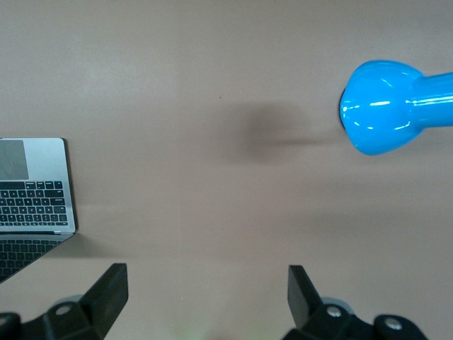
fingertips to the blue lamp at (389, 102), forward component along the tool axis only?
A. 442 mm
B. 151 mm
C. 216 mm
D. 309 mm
B.
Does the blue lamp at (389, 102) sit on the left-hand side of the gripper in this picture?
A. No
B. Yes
A.
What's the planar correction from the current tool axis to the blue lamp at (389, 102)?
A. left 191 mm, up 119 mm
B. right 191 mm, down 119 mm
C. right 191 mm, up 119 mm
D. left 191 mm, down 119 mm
C.
